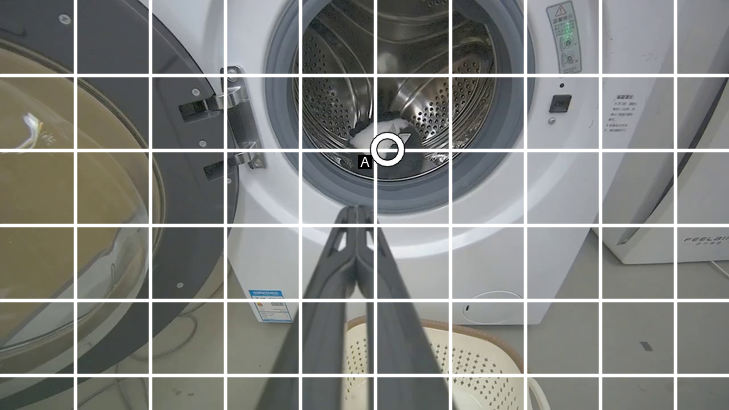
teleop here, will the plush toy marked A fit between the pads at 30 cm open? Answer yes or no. yes
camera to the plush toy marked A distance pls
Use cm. roughly 49.6 cm
